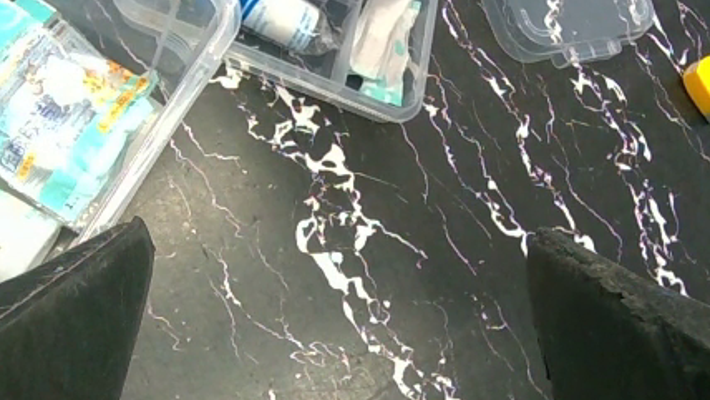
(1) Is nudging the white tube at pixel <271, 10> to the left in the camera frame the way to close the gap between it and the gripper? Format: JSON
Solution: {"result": "no"}
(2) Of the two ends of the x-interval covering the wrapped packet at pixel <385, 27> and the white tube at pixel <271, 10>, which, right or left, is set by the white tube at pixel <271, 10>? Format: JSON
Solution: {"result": "left"}
